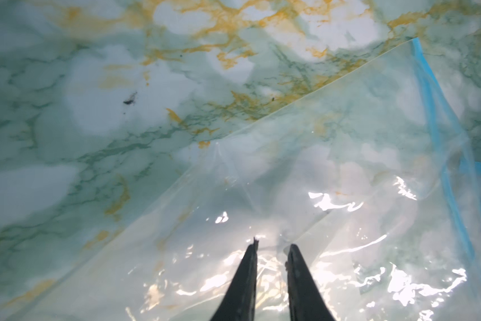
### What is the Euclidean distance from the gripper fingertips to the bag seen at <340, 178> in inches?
3.1

